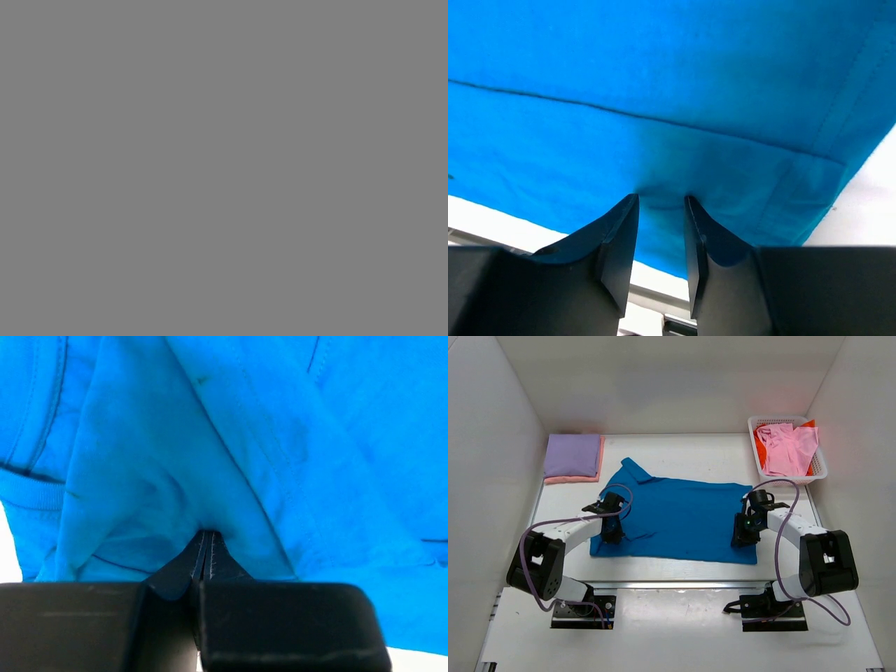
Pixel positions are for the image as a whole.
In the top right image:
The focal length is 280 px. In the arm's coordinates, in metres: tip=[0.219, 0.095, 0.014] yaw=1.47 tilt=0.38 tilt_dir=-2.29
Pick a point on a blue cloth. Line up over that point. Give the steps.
Blue cloth: at (658, 84)
Where the gripper would land: (663, 197)
Gap right in the picture ≈ -0.001 m
Gap up in the picture ≈ 0.064 m
Picture right, in the arm's axes = (cos(yaw), sin(yaw)) = (cos(1.47), sin(1.47)) = (0.101, 0.995)
Picture up, in the arm's axes = (-sin(yaw), cos(yaw)) = (-0.995, 0.101)
Move = gap right * picture right + gap up * picture up = -0.001 * (0.101, 0.995) + 0.064 * (-0.995, 0.101) = (-0.064, 0.005) m
New position = tip + move = (0.219, 0.095) + (-0.064, 0.005) = (0.155, 0.100) m
Length of the move = sqrt((-0.064)^2 + 0.005^2) = 0.064 m
Already lined up (within 0.02 m)? 0.064 >= 0.02, so no
